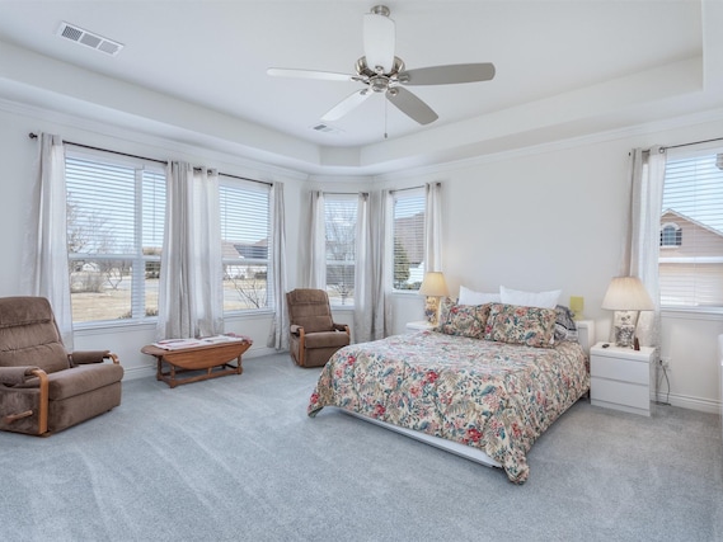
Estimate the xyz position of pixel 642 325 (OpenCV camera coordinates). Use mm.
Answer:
(2659, 518, 3917)

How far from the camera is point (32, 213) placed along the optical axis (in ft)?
12.2

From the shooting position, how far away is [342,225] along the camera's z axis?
6.34 meters

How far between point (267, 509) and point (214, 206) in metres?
3.86

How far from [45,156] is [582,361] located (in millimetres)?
5302

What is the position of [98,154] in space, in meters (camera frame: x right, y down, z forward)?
(-2.70, -1.20, 4.17)

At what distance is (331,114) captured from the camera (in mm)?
3203

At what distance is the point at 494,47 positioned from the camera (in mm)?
3101

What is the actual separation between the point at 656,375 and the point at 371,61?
150 inches

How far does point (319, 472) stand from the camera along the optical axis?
2478 millimetres

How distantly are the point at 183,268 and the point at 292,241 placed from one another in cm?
178

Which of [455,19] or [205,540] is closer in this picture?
[205,540]

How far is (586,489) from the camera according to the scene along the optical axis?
233 centimetres

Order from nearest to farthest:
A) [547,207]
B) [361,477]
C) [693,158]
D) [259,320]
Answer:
[361,477], [693,158], [547,207], [259,320]

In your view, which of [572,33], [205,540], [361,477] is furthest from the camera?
[572,33]

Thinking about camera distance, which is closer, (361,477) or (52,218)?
(361,477)

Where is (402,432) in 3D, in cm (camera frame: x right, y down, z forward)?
(29, 117, 298)

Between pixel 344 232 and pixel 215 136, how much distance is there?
2.44m

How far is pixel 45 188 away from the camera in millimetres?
3747

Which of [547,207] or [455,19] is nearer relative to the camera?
[455,19]

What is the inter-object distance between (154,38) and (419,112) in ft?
6.73

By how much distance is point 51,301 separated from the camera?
12.5 feet

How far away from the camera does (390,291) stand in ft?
19.7
